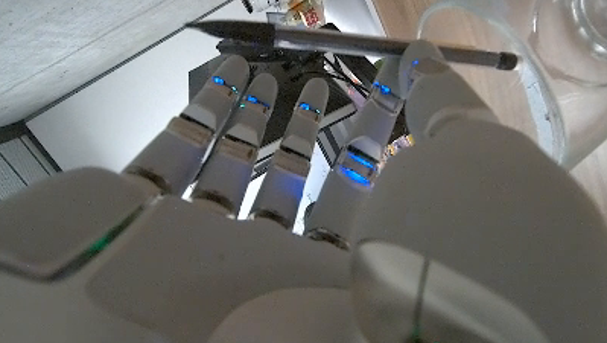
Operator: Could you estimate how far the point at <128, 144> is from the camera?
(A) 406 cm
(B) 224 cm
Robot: (B) 224 cm
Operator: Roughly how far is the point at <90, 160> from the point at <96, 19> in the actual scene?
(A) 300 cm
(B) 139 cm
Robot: (B) 139 cm
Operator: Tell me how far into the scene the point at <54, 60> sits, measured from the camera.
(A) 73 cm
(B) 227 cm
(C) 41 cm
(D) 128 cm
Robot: (D) 128 cm
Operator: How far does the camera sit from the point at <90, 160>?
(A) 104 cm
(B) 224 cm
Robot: (B) 224 cm
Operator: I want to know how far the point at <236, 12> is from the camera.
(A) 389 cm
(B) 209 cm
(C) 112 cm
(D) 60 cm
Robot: (B) 209 cm
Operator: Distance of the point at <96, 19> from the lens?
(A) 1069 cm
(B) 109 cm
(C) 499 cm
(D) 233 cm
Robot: (B) 109 cm
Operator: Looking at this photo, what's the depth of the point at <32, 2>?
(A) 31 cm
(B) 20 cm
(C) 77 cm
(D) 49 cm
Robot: (C) 77 cm
